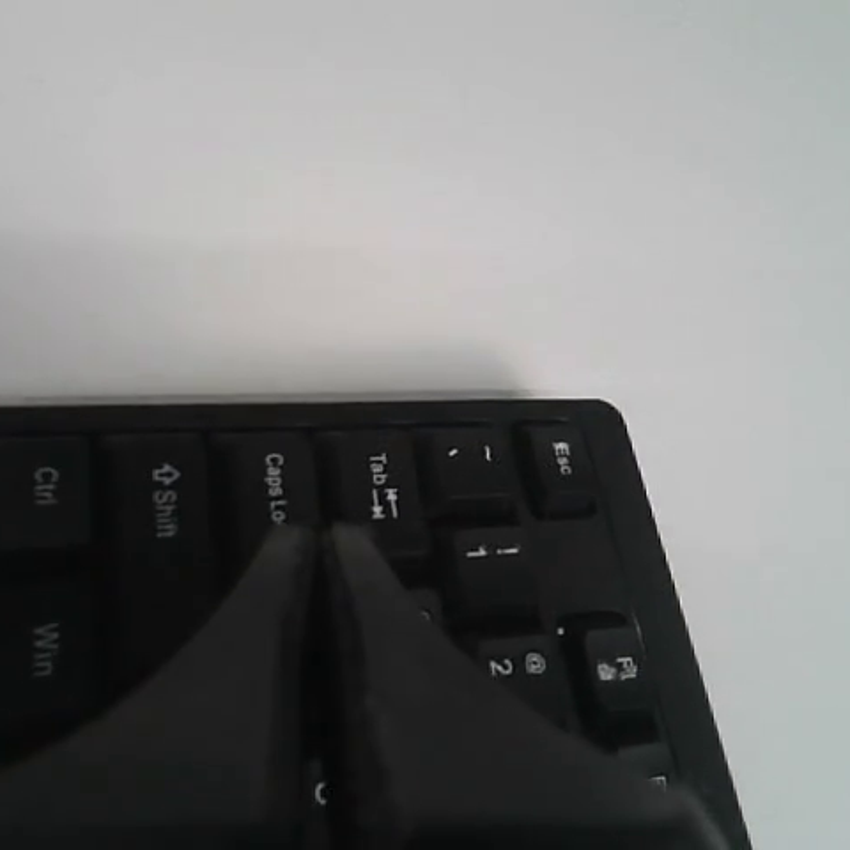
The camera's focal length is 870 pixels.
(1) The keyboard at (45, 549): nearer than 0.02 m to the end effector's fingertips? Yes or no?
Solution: no
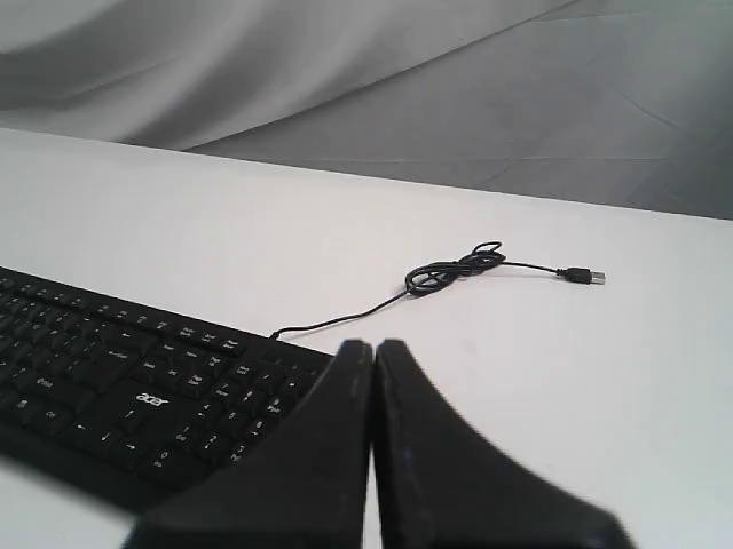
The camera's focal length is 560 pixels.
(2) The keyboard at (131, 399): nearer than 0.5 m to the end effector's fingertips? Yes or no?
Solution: yes
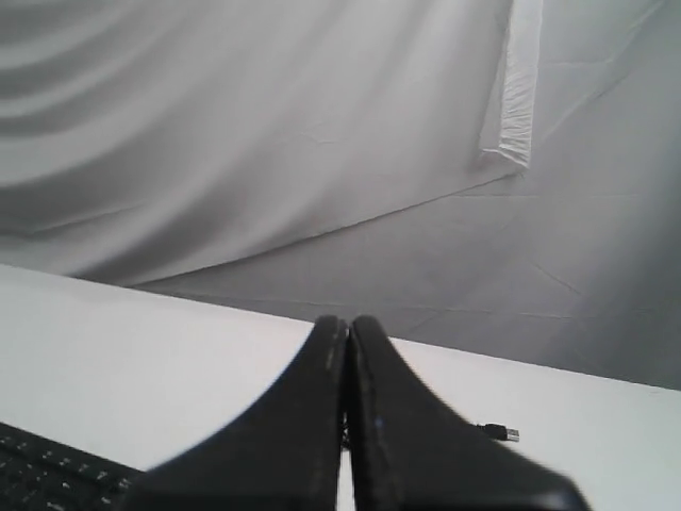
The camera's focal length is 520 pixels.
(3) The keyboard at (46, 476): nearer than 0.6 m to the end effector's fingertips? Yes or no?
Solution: yes
